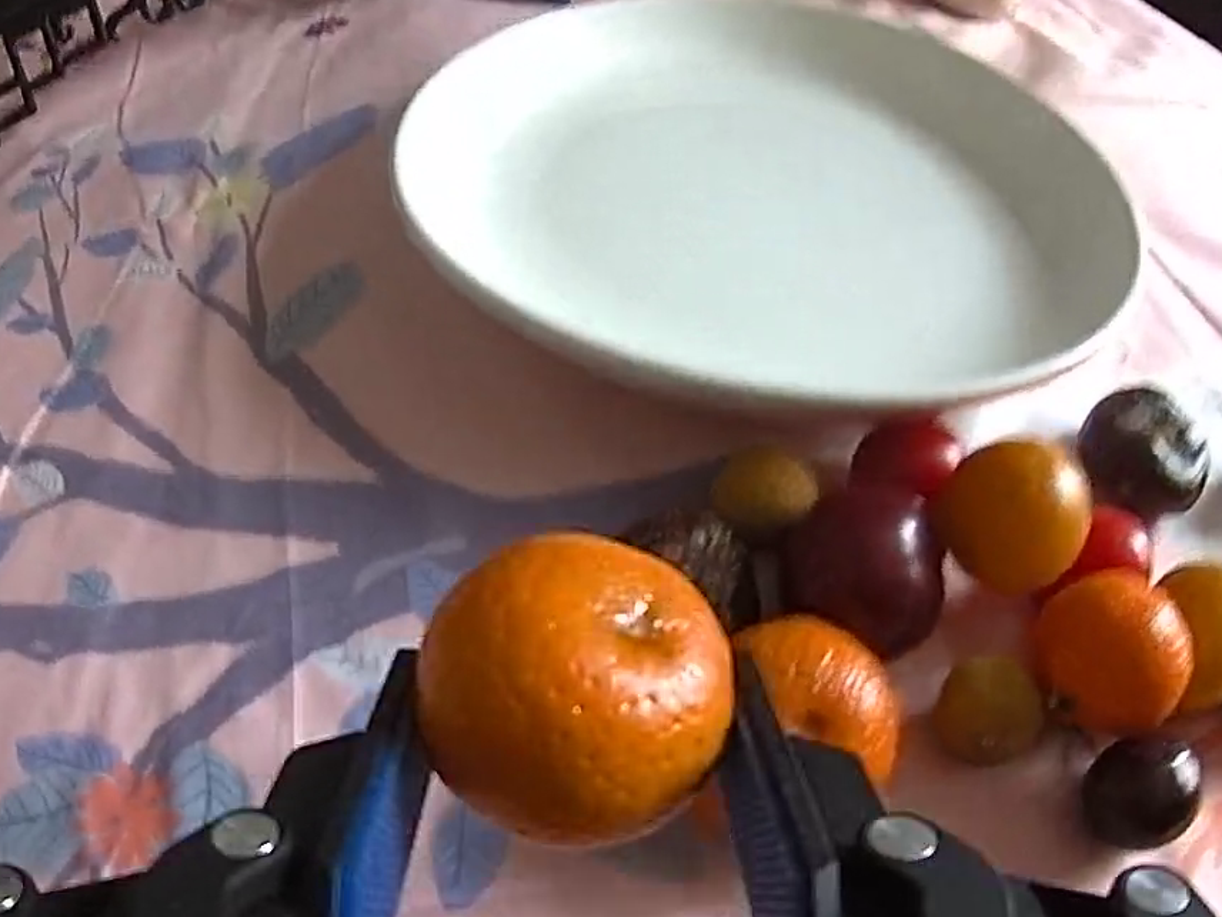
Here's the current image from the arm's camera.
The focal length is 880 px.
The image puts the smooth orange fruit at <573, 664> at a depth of 4 inches.
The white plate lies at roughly 12 inches from the camera.
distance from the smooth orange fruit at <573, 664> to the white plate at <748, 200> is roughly 10 inches
